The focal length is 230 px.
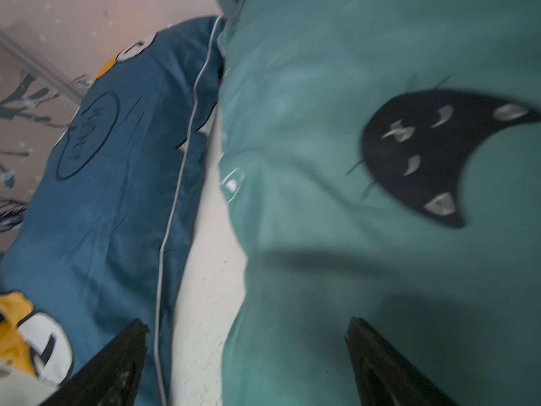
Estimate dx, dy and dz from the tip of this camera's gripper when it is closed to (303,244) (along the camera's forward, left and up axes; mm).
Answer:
(32, -27, 29)

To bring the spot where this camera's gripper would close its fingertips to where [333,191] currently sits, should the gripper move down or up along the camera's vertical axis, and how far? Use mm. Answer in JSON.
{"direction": "up", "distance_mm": 56}

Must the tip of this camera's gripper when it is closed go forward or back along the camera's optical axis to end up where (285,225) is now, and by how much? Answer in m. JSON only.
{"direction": "forward", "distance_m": 0.041}

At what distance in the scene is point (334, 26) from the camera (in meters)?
0.160

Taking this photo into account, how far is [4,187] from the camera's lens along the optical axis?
0.516m

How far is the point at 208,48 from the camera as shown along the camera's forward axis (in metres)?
0.445

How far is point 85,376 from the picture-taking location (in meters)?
0.060

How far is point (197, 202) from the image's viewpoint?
36.2 cm

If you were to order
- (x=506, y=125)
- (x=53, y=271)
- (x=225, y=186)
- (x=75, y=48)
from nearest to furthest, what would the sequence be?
(x=506, y=125) → (x=225, y=186) → (x=53, y=271) → (x=75, y=48)

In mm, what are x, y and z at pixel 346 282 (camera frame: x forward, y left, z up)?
(114, -36, -35)

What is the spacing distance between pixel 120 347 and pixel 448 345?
0.398 feet

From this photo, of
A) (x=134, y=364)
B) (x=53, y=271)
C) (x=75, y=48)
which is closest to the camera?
(x=134, y=364)

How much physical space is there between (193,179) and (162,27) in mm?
387

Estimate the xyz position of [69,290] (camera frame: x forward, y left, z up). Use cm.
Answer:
(24.4, 23.7, -9.6)

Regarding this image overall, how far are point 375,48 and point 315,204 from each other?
0.094 metres

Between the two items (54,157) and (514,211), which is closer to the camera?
(514,211)

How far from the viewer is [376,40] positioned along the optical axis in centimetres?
14.3

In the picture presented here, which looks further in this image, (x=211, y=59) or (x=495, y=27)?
(x=211, y=59)

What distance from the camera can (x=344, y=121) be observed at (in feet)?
0.443

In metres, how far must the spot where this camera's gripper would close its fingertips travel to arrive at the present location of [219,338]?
0.214

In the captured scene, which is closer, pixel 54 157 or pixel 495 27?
pixel 495 27

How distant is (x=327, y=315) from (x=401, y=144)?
0.285ft

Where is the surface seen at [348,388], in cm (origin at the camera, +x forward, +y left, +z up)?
(10.7, -3.4, -7.8)

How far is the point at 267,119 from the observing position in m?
0.172

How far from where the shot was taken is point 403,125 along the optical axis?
123 mm

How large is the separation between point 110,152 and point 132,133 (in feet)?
0.137

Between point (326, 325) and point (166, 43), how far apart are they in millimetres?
511
